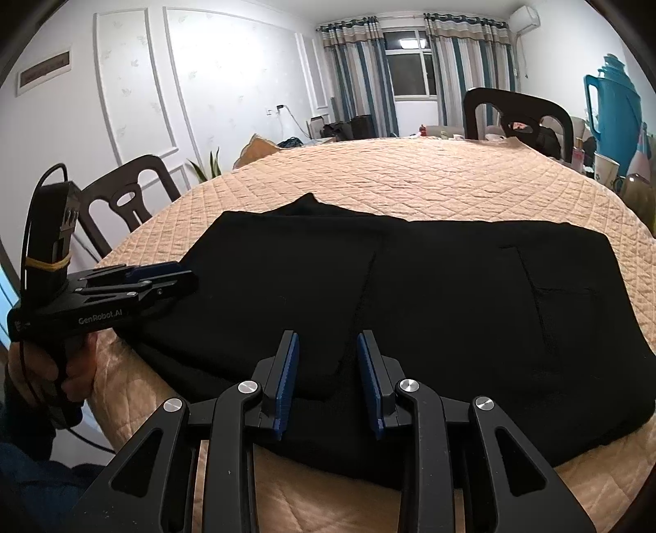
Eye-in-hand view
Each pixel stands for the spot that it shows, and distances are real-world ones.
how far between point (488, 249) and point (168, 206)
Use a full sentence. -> The vector from point (488, 249) to point (168, 206) has a length of 0.598 m.
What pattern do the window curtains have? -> They have vertical stripes in blue and pale tones.
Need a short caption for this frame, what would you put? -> Gripper facing folded black garment
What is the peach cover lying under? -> It's under the dark folded cloth.
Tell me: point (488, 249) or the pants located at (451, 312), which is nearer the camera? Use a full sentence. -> When point (488, 249) and the pants located at (451, 312) are compared by distance to the camera, the closer is the pants located at (451, 312).
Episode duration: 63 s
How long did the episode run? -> 63 s
